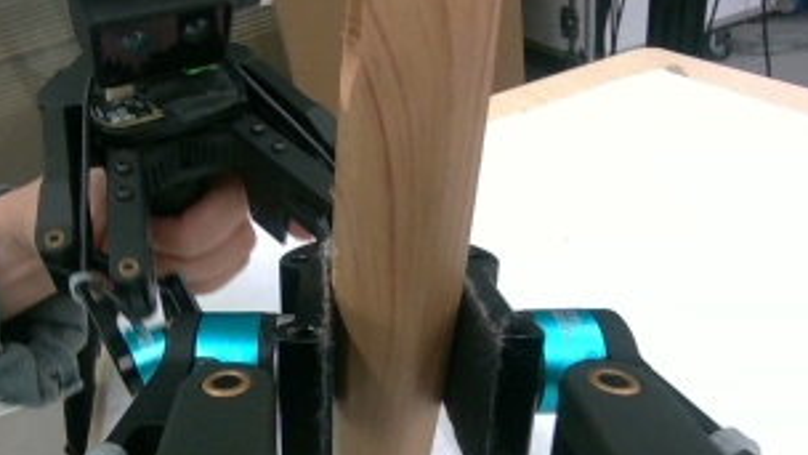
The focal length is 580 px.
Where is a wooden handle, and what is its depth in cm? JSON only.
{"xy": [410, 203], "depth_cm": 7.9}
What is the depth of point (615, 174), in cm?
40.4
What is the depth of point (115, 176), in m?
0.175
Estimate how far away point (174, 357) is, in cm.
8.4
